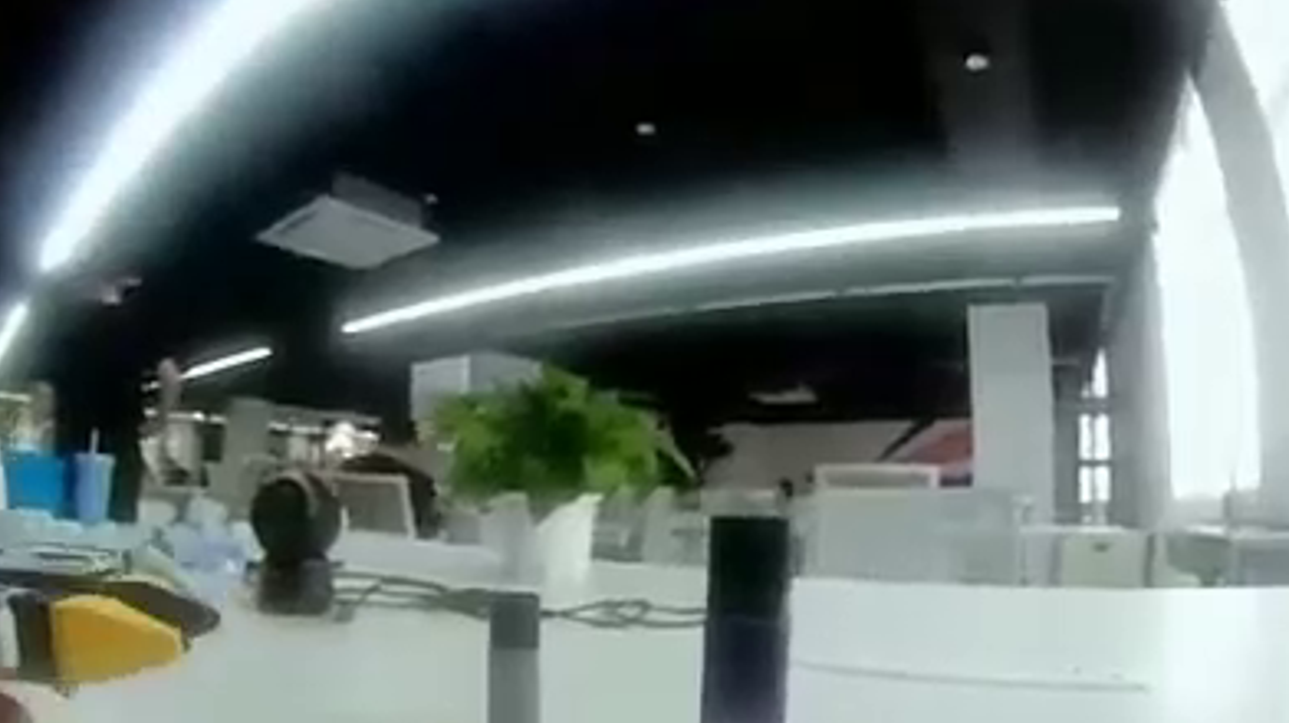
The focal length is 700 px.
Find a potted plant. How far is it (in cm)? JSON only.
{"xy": [547, 445], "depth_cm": 93.5}
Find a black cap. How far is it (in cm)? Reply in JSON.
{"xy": [751, 543], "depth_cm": 23.1}
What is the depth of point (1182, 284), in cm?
260.1
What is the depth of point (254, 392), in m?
4.889
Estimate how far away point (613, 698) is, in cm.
42.8
